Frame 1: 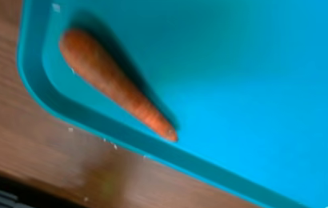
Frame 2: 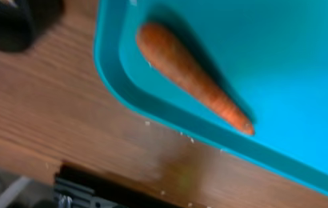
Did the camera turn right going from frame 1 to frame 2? no
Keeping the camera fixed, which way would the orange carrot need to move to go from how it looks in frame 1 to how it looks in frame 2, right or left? right
